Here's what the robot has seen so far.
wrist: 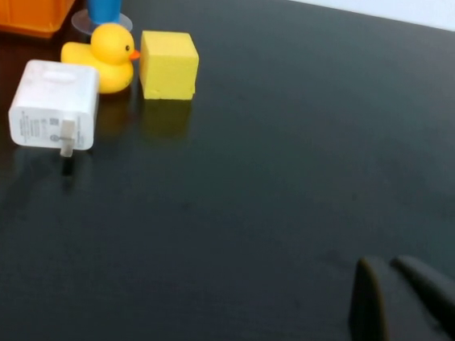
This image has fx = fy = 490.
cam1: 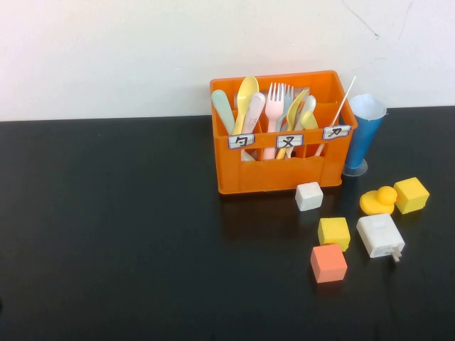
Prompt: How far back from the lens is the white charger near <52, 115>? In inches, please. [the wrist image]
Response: 11.7

